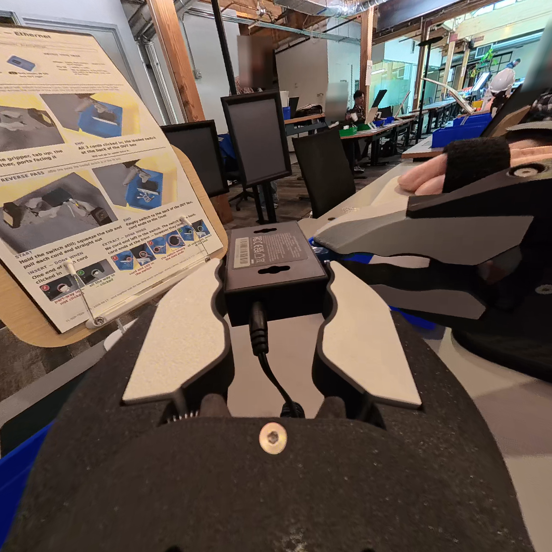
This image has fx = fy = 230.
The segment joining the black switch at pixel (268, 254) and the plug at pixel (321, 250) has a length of 3 cm.
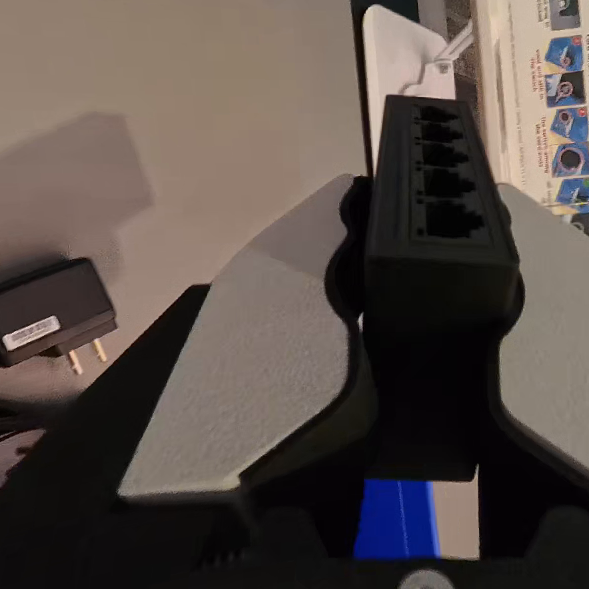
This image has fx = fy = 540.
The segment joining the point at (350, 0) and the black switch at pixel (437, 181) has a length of 46 cm.
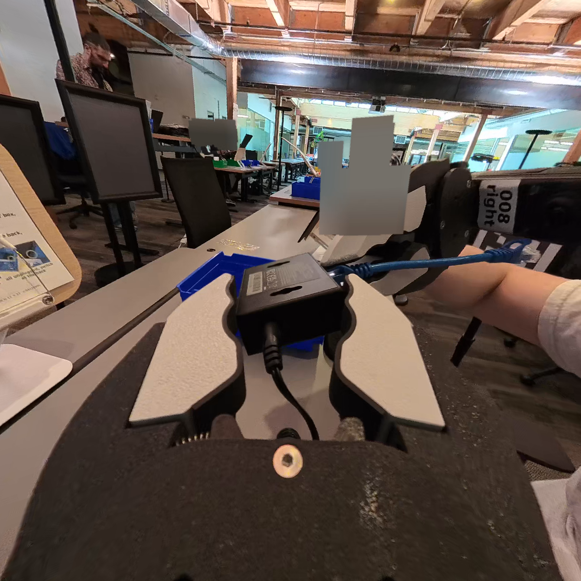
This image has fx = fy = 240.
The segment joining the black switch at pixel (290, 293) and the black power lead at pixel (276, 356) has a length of 3 cm.
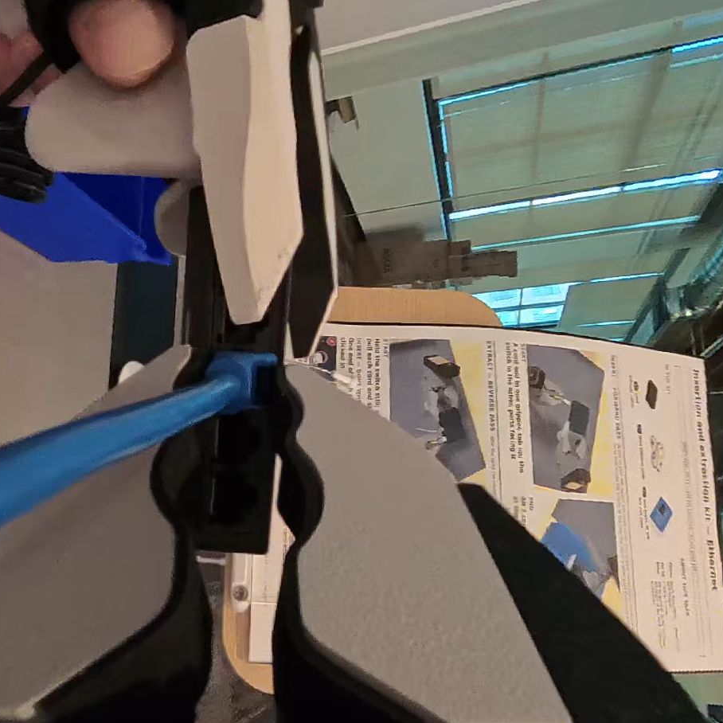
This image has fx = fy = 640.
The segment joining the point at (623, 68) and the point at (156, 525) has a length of 494 cm.
